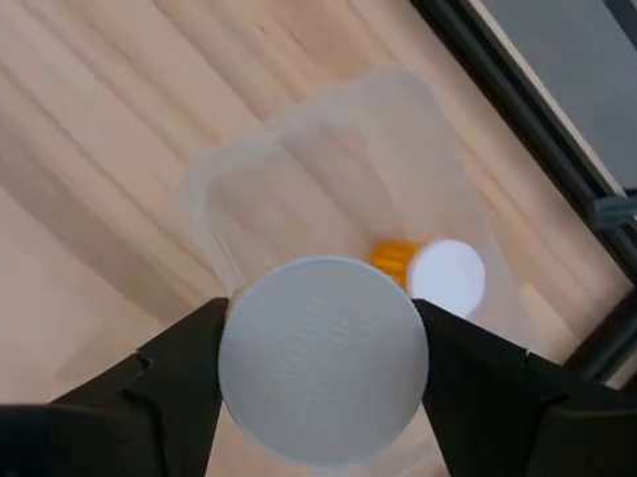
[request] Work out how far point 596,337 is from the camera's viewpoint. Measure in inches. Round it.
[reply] Approx. 14 inches
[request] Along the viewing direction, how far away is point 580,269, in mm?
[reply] Approx. 344 millimeters
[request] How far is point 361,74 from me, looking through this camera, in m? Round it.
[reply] Approx. 0.30 meters
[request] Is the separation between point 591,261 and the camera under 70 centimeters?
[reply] Yes
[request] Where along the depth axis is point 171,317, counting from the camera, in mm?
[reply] Approx. 275 millimeters
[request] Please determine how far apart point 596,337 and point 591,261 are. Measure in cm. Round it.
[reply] Approx. 6 centimeters
